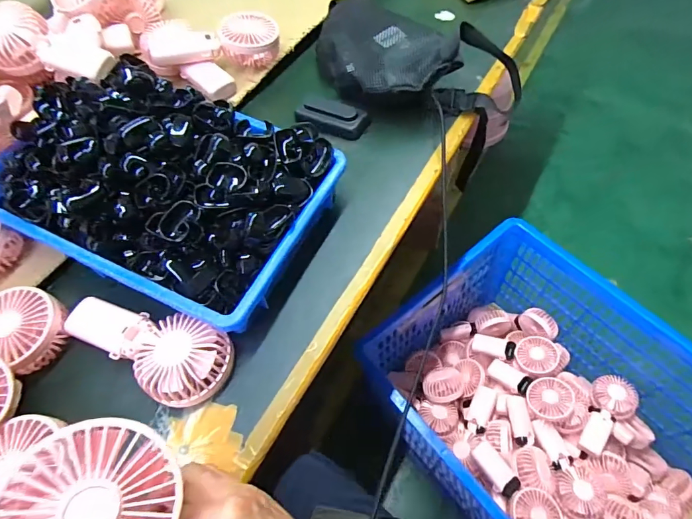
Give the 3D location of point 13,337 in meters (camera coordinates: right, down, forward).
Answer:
(-0.324, 0.076, 0.419)

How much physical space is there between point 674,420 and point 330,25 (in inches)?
40.60

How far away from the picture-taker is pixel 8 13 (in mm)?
523

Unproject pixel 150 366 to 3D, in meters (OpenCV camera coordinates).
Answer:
(-0.182, 0.100, 0.398)

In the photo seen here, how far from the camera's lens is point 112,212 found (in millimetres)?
450

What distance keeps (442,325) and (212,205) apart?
0.758 m

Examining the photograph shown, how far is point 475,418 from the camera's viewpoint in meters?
0.858

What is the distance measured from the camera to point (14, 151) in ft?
1.557

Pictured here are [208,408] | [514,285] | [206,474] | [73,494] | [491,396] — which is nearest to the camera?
[73,494]

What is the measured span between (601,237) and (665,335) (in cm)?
82.0

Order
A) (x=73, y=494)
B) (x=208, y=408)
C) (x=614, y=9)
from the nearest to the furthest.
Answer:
(x=73, y=494), (x=208, y=408), (x=614, y=9)

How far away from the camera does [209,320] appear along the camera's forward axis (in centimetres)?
39.6

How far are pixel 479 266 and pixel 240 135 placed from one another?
63.9 cm

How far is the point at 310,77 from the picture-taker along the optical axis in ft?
2.285

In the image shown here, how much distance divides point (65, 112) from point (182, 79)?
186mm

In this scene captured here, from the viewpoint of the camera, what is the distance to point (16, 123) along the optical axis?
49.1 centimetres

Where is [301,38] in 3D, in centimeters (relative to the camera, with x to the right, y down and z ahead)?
(-7.1, -36.0, 68.1)

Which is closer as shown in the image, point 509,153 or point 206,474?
point 206,474

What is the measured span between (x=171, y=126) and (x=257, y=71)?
0.786ft

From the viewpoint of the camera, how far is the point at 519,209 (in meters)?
1.588

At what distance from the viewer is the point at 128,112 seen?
0.474 m

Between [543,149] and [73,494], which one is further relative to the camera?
[543,149]
